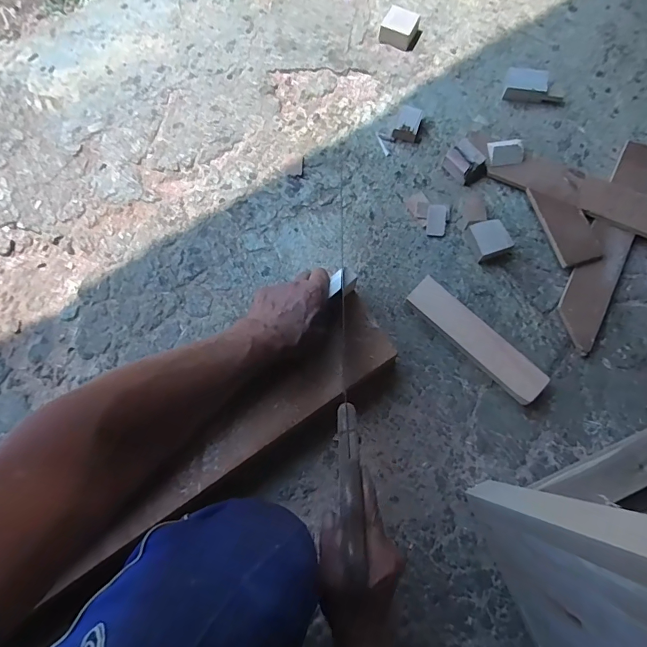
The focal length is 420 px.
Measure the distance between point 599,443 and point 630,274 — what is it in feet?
0.852

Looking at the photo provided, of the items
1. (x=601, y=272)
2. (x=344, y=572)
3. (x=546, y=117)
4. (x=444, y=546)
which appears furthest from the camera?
(x=546, y=117)

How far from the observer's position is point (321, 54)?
2.451 feet

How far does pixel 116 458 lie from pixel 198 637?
13.0cm

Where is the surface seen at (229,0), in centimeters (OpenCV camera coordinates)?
(-16.9, -58.3, 78.2)

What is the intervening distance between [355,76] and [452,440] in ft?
2.063

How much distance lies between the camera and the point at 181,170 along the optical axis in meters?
0.711

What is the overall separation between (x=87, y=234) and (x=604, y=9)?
0.977m

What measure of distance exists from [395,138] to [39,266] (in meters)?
0.613

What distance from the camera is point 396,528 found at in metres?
0.561

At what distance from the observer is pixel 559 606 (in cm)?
38.7

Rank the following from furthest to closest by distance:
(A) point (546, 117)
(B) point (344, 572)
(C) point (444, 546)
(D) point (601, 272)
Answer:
(A) point (546, 117) > (D) point (601, 272) > (C) point (444, 546) > (B) point (344, 572)

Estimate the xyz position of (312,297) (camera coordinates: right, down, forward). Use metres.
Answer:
(-0.012, -0.030, 0.501)

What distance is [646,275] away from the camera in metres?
0.619

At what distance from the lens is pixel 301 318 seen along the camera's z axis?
0.486 m

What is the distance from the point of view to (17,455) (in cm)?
23.5

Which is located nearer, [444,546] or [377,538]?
[377,538]

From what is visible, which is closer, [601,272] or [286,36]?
[601,272]

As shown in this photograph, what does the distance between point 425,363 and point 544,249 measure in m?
0.261

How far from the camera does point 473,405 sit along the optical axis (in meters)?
0.595

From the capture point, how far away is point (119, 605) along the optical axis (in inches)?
12.14

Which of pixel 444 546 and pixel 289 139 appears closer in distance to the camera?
pixel 444 546

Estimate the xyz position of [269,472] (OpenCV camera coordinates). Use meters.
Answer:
(-0.072, 0.203, 0.573)
